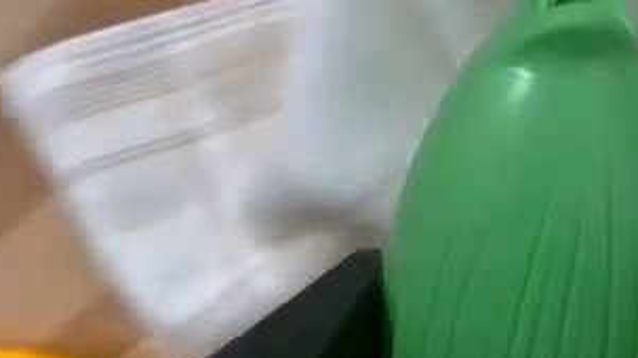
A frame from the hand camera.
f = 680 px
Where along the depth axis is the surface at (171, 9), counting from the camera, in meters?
Close to 0.163 meters.
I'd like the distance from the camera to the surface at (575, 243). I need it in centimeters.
I'd estimate 7.2 centimeters.
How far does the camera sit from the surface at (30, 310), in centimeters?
It's 21.2 centimeters away.
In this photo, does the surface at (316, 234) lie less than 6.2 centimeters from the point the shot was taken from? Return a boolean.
False
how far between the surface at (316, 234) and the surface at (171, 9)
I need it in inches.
Best guess: 2.5 inches.
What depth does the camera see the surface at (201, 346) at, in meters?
Close to 0.158 meters.
